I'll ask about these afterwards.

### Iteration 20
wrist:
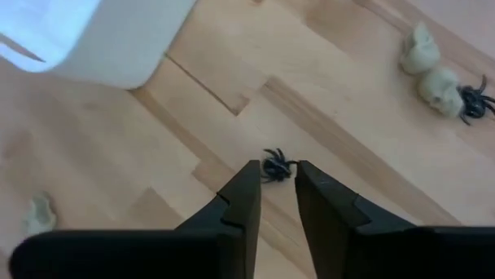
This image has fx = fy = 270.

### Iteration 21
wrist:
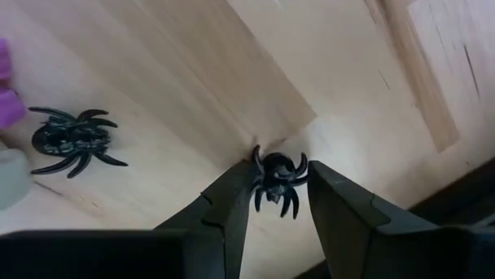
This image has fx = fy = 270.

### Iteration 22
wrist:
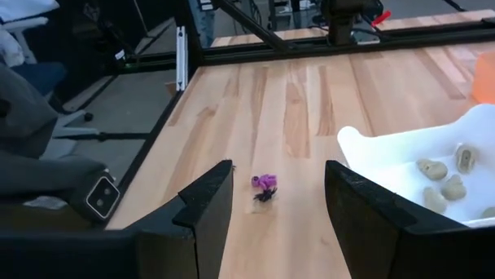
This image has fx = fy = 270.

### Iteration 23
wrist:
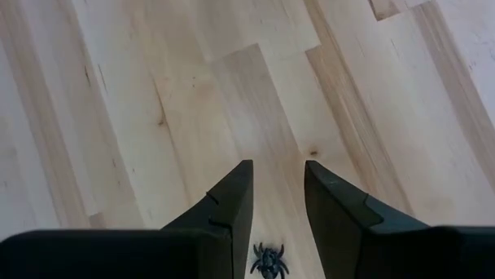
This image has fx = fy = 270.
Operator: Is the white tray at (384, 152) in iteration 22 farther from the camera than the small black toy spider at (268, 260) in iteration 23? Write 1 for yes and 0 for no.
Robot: 1
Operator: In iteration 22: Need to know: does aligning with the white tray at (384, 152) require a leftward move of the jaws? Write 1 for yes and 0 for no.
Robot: 0
